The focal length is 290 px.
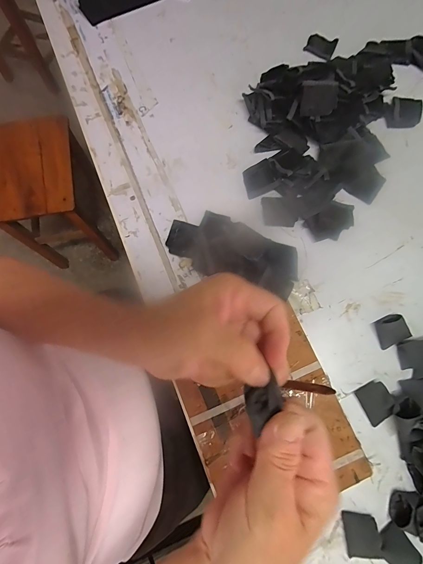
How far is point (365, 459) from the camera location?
0.340 metres

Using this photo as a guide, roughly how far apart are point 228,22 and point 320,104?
0.279 meters

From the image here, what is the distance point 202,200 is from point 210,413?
300 millimetres

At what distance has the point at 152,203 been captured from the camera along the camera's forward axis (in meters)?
0.437

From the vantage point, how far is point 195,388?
360mm

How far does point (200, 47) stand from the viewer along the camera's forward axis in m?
0.513

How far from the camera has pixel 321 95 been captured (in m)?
0.425

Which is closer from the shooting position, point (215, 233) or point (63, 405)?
point (63, 405)

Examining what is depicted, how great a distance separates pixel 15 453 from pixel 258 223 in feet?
1.203

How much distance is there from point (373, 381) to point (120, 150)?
50.0cm

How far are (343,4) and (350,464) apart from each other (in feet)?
2.694

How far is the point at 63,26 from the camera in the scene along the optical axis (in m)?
0.543

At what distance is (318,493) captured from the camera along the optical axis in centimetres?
15.4

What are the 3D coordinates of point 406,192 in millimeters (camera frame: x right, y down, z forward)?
(303, -139, 445)

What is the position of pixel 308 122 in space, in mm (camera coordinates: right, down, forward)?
(150, -247, 443)

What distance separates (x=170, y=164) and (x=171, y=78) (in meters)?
0.175

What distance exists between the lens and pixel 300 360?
0.368 meters

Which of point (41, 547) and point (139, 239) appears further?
point (139, 239)

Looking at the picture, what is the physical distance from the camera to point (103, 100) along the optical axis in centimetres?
48.9

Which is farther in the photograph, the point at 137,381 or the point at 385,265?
the point at 385,265

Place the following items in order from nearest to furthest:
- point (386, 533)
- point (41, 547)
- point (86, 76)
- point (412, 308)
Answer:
point (41, 547), point (386, 533), point (412, 308), point (86, 76)

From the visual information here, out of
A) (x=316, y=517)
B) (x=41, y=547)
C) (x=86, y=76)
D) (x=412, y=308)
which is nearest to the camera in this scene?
(x=316, y=517)

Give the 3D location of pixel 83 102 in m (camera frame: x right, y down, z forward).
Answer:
(-0.220, -0.308, 0.491)
